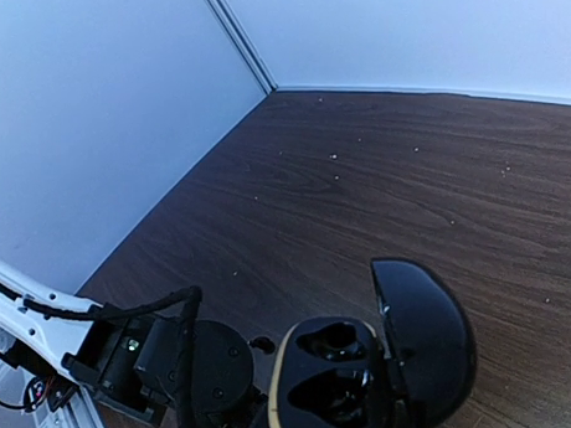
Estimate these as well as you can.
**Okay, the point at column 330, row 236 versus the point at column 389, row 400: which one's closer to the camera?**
The point at column 389, row 400.

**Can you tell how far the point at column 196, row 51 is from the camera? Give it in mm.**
About 901 mm.

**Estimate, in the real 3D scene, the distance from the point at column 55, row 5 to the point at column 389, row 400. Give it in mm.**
About 898 mm.

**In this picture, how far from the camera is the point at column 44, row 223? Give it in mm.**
About 770 mm.

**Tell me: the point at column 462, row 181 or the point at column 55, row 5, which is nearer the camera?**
The point at column 462, row 181.

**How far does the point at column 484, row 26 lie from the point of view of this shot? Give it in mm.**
About 505 mm.

